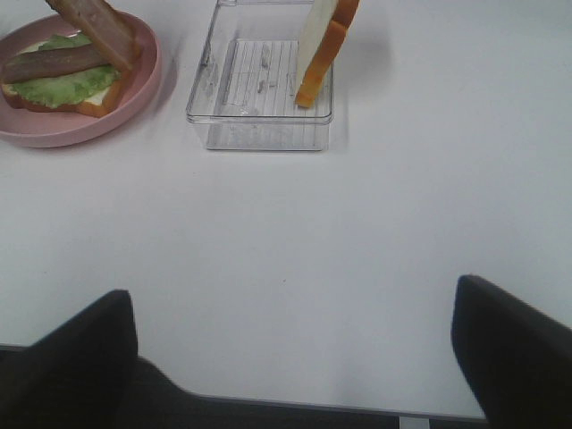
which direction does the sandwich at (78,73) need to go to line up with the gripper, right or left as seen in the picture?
Right.
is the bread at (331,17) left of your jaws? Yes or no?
No.
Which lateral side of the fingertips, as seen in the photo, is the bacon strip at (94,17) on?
Left.
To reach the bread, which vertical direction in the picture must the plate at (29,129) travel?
Up.
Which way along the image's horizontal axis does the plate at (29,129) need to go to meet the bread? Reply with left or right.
Right.
